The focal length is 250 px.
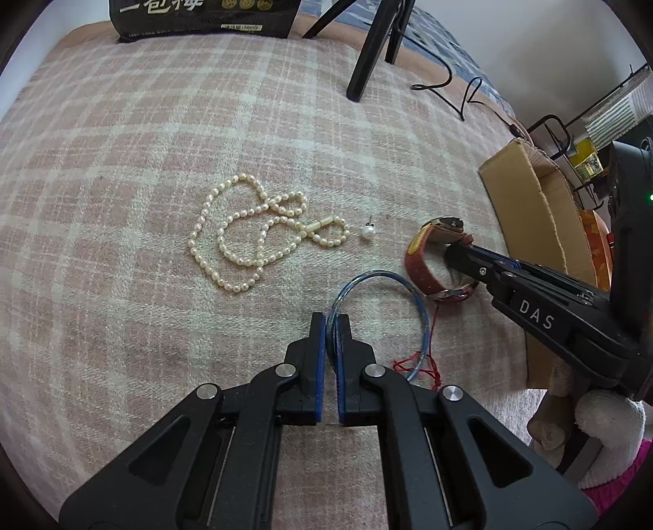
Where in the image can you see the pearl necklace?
[249, 237]

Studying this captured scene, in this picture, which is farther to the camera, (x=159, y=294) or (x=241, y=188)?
(x=241, y=188)

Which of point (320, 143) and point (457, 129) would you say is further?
point (457, 129)

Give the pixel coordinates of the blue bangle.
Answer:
[384,322]

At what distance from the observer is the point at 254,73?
0.167m

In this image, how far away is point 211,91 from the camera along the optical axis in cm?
14.7

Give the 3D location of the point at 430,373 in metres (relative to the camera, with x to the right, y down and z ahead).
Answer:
(0.064, 0.073, 0.136)

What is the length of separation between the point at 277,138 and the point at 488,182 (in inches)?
8.36

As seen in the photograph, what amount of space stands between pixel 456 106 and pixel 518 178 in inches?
6.45

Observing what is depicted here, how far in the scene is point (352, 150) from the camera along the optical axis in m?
0.171

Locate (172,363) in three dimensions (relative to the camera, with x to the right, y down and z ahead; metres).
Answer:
(-0.075, 0.051, 0.096)

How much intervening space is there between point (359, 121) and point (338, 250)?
11.8 centimetres

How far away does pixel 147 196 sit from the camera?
4.45 inches

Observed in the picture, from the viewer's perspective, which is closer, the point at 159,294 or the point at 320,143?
the point at 159,294

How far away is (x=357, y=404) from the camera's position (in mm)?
65

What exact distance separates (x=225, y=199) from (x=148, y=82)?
0.149 meters

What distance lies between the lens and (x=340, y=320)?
111 mm

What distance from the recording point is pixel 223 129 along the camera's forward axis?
14.1 centimetres

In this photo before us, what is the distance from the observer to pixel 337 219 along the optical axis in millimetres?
146
